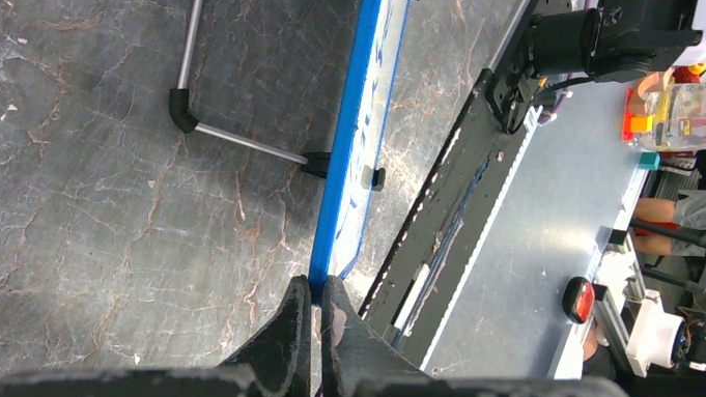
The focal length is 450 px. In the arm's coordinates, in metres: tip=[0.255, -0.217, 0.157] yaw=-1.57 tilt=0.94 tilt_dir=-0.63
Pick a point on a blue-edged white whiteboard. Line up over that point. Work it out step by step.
Blue-edged white whiteboard: pixel (382, 8)
Going straight down, the gripper lands at: (159, 228)
Error right in the picture ≈ 0.016 m
Error up in the picture ≈ 0.087 m
Picture right, in the arm's axes = (cos(yaw), sin(yaw)) = (cos(-1.57), sin(-1.57)) = (0.001, -1.000)
Picture up, in the arm's axes = (-sin(yaw), cos(yaw)) = (1.000, 0.001)
Move = error right × picture right + error up × picture up = 0.016 × (0.001, -1.000) + 0.087 × (1.000, 0.001) = (0.087, -0.016) m
New position = tip + move = (0.255, -0.217) + (0.087, -0.016) = (0.342, -0.233) m
Length of the move = √(0.087² + (-0.016)²) = 0.088 m
Lined up to begin with (within 0.02 m)? 0.088 ≥ 0.02, so no
